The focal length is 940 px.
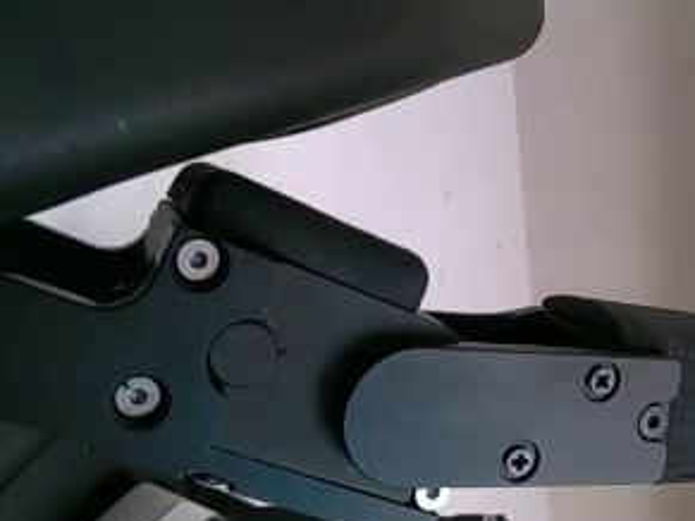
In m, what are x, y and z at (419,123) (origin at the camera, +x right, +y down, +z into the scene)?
(0.036, -0.068, 0.462)

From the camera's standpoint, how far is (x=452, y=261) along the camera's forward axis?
1.686 ft

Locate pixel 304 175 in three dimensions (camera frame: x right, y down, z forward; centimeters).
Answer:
(-1.5, -3.2, 35.9)

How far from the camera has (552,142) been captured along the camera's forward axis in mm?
617

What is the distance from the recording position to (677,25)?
0.559 meters

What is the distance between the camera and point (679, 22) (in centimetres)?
55.8

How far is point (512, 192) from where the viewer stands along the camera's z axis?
62.1 centimetres

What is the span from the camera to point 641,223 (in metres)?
0.624

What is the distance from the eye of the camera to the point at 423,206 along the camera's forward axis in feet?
1.552

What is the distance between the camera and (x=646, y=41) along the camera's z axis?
1.869ft

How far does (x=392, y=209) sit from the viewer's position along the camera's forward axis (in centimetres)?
43.8
